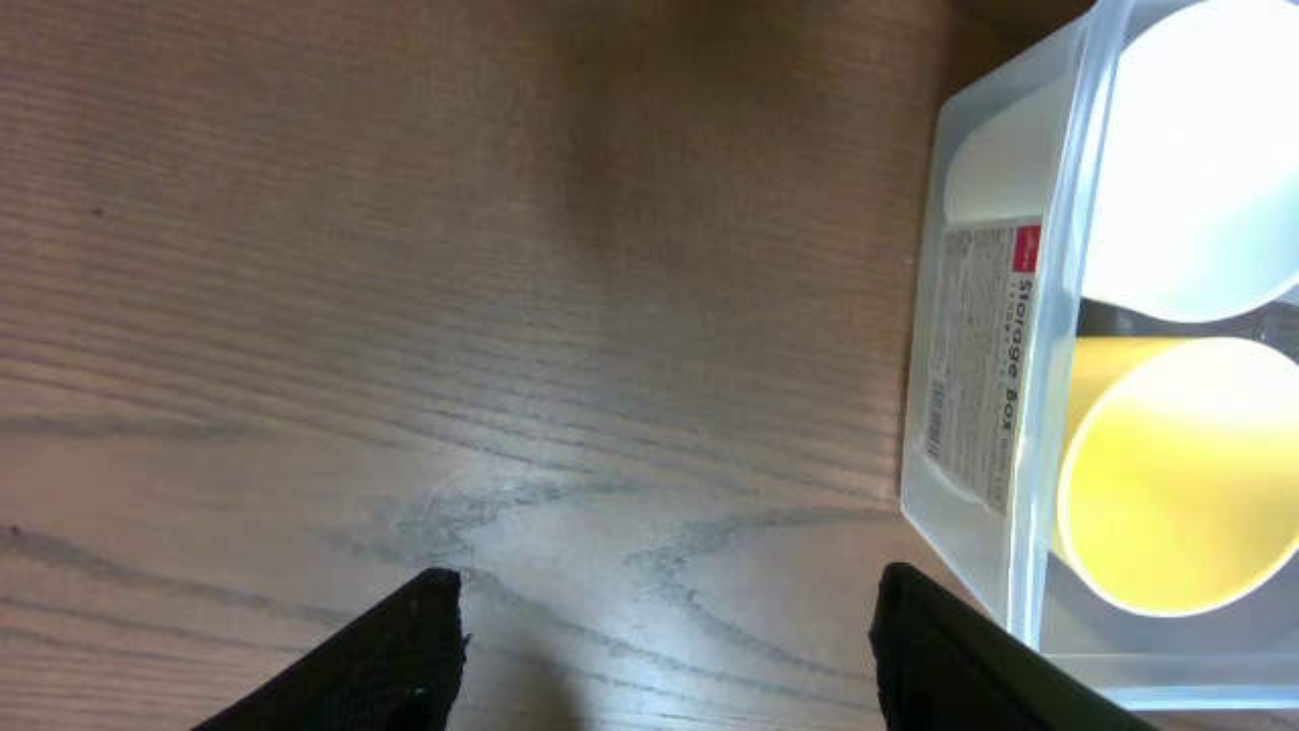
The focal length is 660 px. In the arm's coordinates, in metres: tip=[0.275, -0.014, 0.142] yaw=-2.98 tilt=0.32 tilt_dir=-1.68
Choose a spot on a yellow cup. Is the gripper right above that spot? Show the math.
Yellow cup: at (1180, 474)
Going straight down, the gripper lands at: (614, 394)
Offset right in the image ≈ 0.172 m
Offset up in the image ≈ -0.014 m
Image right, in the arm's axes = (cos(yaw), sin(yaw)) = (cos(-2.98), sin(-2.98)) = (-0.987, -0.161)
Image up, in the arm's axes = (-sin(yaw), cos(yaw)) = (0.161, -0.987)
Move = offset right × image right + offset up × image up = 0.172 × (-0.987, -0.161) + (-0.014) × (0.161, -0.987) = (-0.172, -0.014) m
Goal = tip + move = (0.275, -0.014) + (-0.172, -0.014) = (0.103, -0.028) m
Distance to move = √((-0.172)² + (-0.014)²) = 0.173 m
Lined up (within 0.02 m)? 0.173 ≥ 0.02, so no
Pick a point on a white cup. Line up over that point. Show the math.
White cup: at (1192, 244)
Going straight down, the gripper lands at: (614, 394)
Offset right in the image ≈ 0.150 m
Offset up in the image ≈ 0.056 m
Image right, in the arm's axes = (cos(yaw), sin(yaw)) = (cos(-2.98), sin(-2.98)) = (-0.987, -0.161)
Image up, in the arm's axes = (-sin(yaw), cos(yaw)) = (0.161, -0.987)
Move = offset right × image right + offset up × image up = 0.150 × (-0.987, -0.161) + 0.056 × (0.161, -0.987) = (-0.139, -0.079) m
Goal = tip + move = (0.275, -0.014) + (-0.139, -0.079) = (0.136, -0.093) m
Distance to move = √((-0.139)² + (-0.079)²) = 0.160 m
Lined up already (within 0.02 m)? 0.160 ≥ 0.02, so no
